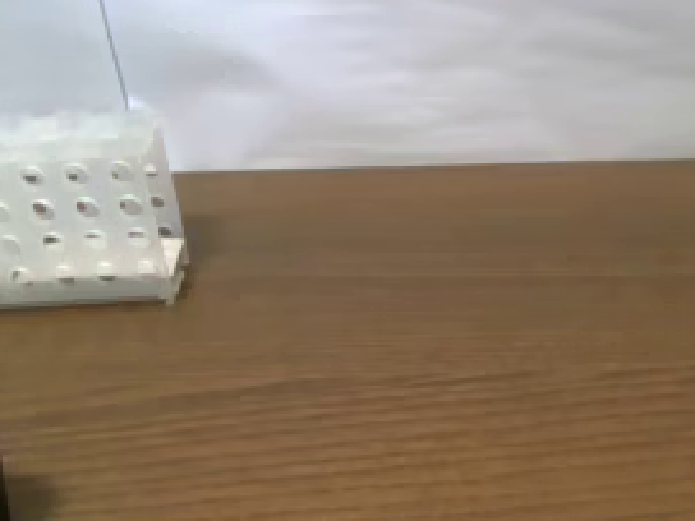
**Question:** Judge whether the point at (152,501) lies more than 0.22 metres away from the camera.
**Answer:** Yep.

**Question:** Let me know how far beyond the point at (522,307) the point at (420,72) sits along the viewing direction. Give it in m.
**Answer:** Around 0.146 metres, I think.

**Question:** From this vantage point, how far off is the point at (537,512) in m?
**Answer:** It's roughly 0.321 metres from the lens.

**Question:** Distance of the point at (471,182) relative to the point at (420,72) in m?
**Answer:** It comes to 0.084 metres.

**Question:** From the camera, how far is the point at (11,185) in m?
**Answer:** Looks like 0.457 metres.

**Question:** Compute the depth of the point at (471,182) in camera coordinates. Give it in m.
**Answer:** Around 0.597 metres.

